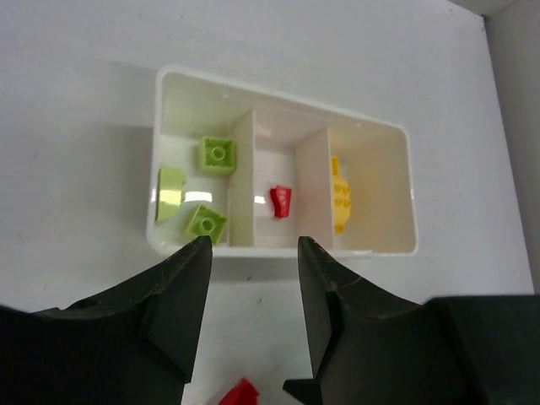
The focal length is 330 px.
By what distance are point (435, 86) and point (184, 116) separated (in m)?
0.46

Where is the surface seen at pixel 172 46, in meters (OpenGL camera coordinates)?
(-0.106, 0.171, -0.350)

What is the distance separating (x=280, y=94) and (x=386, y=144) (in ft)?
0.50

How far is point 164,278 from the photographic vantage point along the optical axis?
0.305 ft

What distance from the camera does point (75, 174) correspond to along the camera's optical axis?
288 mm

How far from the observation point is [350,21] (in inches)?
19.24

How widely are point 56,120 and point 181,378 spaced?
0.28 metres

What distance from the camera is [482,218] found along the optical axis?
558mm

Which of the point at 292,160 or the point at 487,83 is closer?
the point at 292,160

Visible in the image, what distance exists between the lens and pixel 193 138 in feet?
1.12

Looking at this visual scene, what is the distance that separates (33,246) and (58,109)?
122 millimetres

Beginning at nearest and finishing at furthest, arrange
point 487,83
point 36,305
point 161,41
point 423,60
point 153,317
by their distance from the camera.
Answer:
point 153,317 < point 36,305 < point 161,41 < point 423,60 < point 487,83

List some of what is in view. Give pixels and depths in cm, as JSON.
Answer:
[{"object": "yellow lego", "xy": [340, 198], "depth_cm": 37.1}]

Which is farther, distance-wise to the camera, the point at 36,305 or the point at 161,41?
the point at 161,41

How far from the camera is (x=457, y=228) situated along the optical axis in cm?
52.3

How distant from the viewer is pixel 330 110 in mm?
313

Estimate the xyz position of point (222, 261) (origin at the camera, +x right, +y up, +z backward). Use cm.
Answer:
(-5.1, -5.6, -33.6)

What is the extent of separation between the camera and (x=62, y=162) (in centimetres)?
28.5
